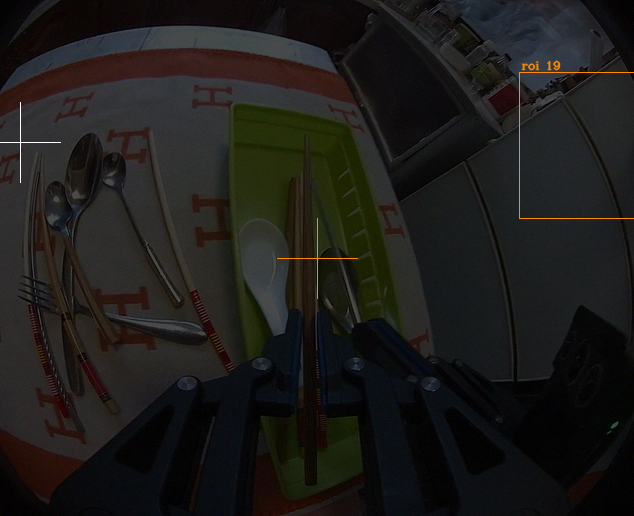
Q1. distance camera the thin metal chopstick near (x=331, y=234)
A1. 8.5 inches

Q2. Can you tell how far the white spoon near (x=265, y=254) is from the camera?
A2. 7.1 inches

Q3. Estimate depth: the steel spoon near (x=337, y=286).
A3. 7.8 inches

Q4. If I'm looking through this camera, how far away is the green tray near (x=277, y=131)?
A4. 8.1 inches

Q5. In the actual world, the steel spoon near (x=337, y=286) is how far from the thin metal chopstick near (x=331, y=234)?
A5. 1.9 inches

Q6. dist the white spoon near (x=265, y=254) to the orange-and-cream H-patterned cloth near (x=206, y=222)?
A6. 2.1 inches

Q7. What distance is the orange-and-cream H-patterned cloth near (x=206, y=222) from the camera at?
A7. 7.0 inches

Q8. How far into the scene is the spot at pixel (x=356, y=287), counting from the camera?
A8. 8.1 inches

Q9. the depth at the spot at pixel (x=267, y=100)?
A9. 9.6 inches

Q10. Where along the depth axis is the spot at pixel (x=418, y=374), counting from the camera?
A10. 4.0 inches

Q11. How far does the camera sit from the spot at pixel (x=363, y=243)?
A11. 8.1 inches

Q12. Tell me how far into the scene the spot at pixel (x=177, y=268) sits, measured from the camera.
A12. 6.2 inches

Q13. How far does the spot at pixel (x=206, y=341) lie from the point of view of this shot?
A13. 6.0 inches

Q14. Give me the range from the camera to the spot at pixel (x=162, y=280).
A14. 5.8 inches

